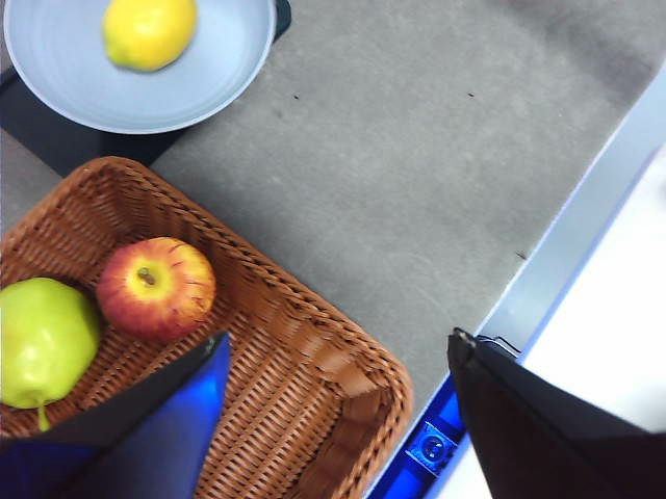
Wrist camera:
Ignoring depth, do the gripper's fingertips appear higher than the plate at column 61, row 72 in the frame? no
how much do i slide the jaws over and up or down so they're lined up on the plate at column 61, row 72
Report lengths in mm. left: 258 mm, up: 73 mm
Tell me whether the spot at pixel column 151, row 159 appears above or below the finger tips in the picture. above
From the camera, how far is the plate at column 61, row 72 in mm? 438 mm
